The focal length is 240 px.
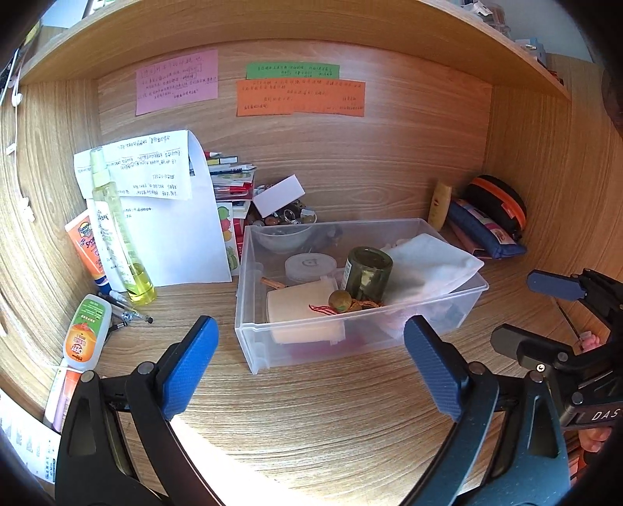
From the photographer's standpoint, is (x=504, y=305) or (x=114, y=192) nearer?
(x=114, y=192)

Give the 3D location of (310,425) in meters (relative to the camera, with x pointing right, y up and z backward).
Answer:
(-0.001, -0.150, -0.168)

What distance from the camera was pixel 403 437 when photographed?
0.152 m

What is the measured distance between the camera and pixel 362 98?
0.336m

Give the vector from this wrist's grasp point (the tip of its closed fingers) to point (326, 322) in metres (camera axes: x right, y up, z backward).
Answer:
(0.011, -0.020, -0.050)

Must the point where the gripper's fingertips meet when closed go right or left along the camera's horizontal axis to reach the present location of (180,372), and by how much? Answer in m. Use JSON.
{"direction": "left", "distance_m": 0.048}

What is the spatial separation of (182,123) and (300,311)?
0.339m

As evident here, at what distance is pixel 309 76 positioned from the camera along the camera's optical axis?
0.991 feet

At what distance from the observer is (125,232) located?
0.231 meters

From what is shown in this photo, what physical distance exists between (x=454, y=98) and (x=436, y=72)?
0.069m

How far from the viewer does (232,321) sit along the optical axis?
267mm

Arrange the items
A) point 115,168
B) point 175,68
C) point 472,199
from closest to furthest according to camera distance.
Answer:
point 115,168
point 175,68
point 472,199

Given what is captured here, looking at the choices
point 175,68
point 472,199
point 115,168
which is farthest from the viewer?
point 472,199

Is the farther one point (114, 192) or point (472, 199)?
point (472, 199)

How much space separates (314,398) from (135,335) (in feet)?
0.754

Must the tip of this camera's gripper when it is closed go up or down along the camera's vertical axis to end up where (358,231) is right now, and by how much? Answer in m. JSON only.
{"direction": "up", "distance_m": 0.064}

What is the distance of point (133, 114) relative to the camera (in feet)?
0.870

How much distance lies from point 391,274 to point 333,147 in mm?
261

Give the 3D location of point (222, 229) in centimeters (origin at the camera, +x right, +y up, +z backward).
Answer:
(-11.8, 2.9, -30.3)

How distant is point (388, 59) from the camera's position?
0.968 ft

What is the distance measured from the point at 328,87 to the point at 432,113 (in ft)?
0.691

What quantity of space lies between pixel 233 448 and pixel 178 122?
432 millimetres

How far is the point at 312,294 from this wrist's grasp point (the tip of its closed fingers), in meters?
0.082

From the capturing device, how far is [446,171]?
1.428 ft

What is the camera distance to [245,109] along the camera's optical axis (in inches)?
12.48

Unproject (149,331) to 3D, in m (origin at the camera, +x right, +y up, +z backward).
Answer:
(-0.203, -0.099, -0.239)

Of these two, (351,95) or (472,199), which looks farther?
(472,199)
